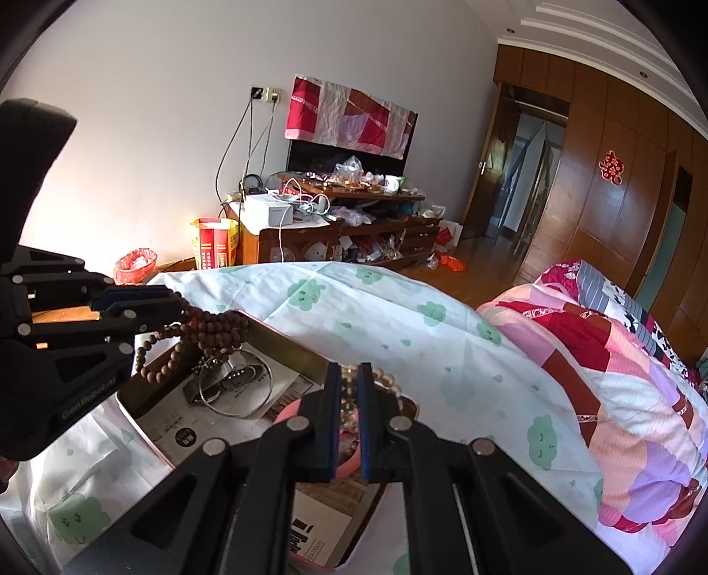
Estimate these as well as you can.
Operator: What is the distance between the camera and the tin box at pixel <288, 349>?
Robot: In camera coordinates, the tin box at pixel <288, 349> has a depth of 240 mm.
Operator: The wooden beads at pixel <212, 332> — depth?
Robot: The wooden beads at pixel <212, 332> lies at roughly 172 mm from the camera.
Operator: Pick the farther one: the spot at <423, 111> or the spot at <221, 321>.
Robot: Between the spot at <423, 111> and the spot at <221, 321>, the greater distance from the camera belongs to the spot at <423, 111>.
